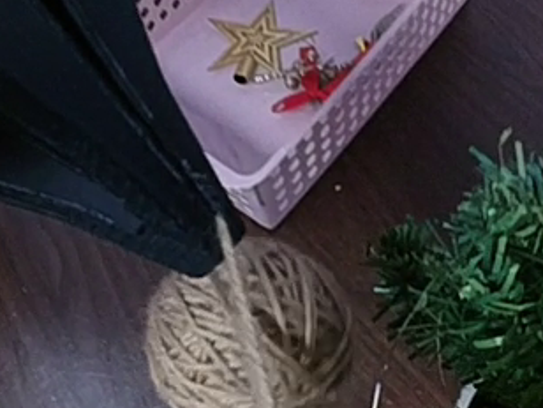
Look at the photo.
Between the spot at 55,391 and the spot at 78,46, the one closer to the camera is the spot at 78,46.
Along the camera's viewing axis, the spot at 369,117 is 421 mm out.
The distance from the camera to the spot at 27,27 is 88 mm.
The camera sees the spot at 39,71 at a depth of 89 mm.
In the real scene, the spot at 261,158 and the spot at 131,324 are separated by 146 mm, point to point.
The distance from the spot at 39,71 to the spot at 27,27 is 8 mm.
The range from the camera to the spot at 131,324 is 383 mm.
